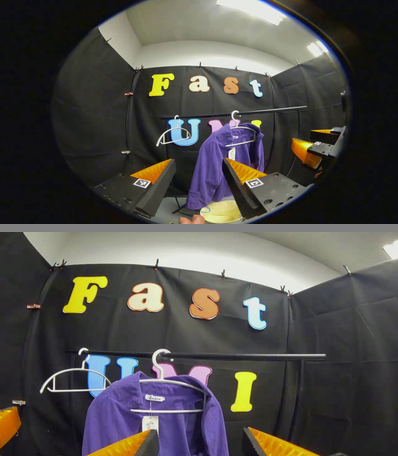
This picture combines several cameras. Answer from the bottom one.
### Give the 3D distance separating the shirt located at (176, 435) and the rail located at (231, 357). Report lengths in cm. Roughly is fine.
That's roughly 30 cm.

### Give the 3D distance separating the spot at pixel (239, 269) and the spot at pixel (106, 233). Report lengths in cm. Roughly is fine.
That's roughly 150 cm.

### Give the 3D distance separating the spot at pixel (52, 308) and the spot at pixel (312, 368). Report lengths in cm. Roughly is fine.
That's roughly 181 cm.

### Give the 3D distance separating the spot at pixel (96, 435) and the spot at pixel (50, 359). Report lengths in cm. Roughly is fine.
That's roughly 79 cm.

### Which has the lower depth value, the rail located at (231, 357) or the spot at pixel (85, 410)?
It looks like the rail located at (231, 357) is nearer.

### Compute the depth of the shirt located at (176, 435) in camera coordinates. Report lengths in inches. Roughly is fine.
Looks like 18 in.

